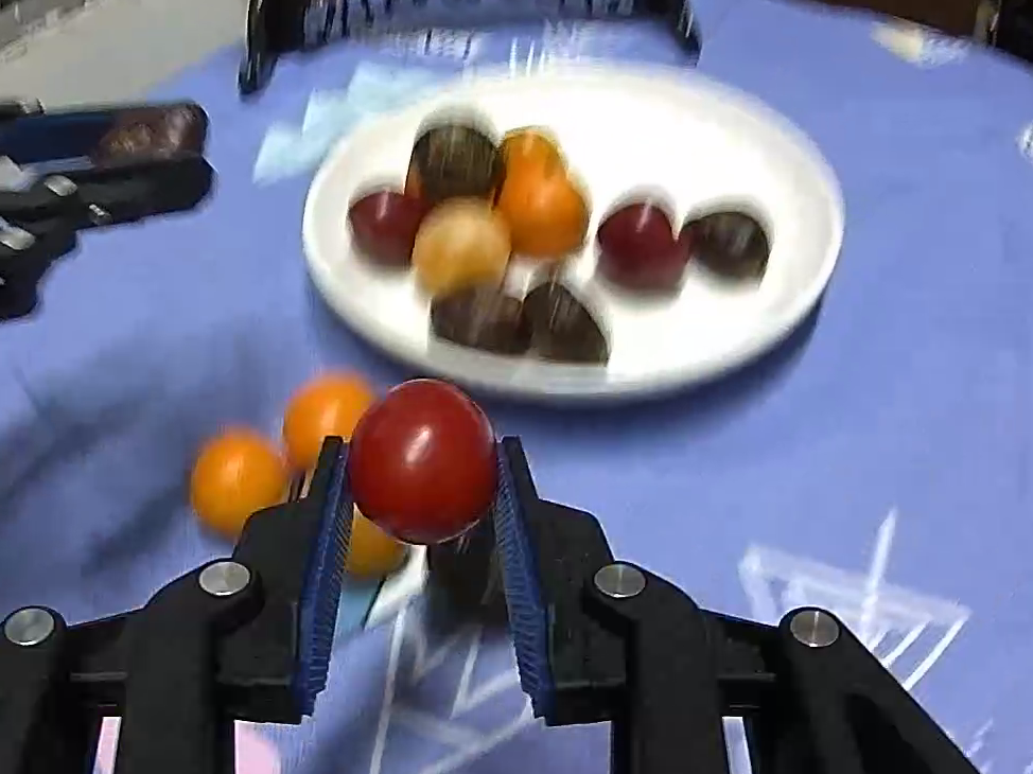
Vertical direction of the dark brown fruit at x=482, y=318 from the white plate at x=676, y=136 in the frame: down
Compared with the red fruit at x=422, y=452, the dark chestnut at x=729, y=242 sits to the right in the photo.
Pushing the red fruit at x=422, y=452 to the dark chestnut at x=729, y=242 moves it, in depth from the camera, farther
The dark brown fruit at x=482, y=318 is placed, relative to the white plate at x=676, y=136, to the left in this shot.
